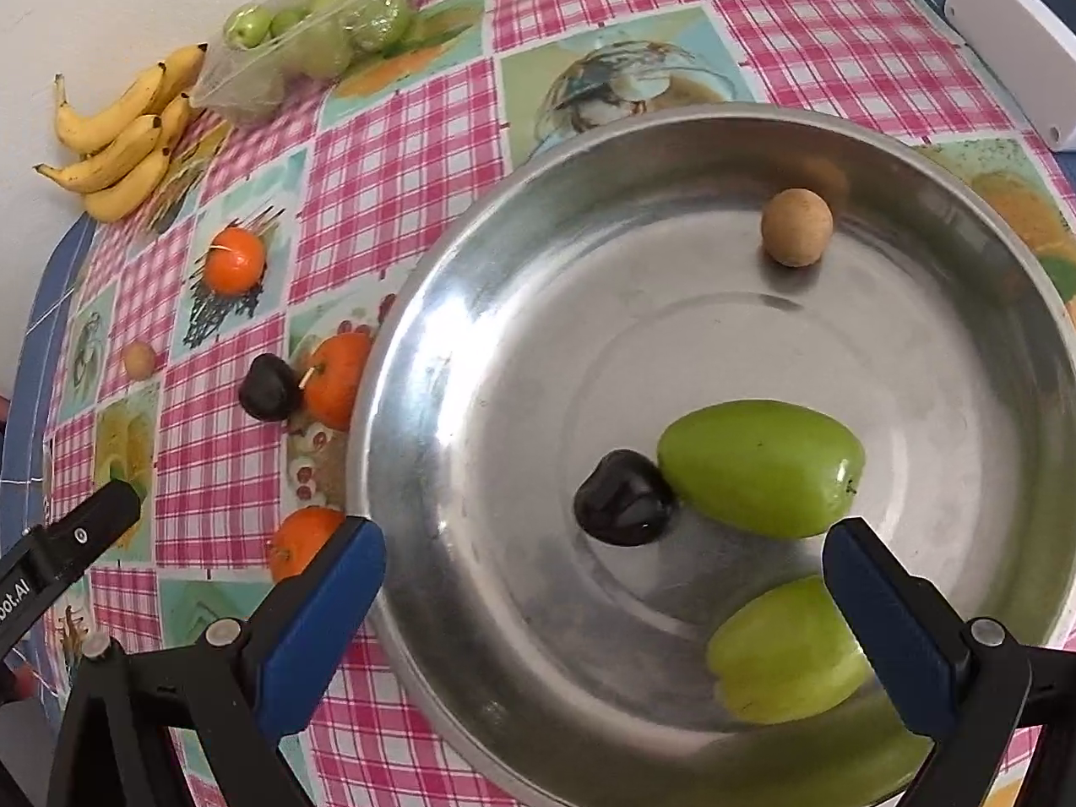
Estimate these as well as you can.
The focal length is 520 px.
In physical terms, which is narrower: the green fruit at 760,465 or the small tan fruit at 797,220? -> The small tan fruit
To get to the steel bowl at 605,297 in this view, which way must the small tan fruit at 797,220 slide, left or right? -> Left
vertically in the picture, does the green fruit at 760,465 go down or up to reach the steel bowl at 605,297? -> Up
The green fruit at 760,465 won't move. To reach it, does the small tan fruit at 797,220 go up or down in the image? -> Down
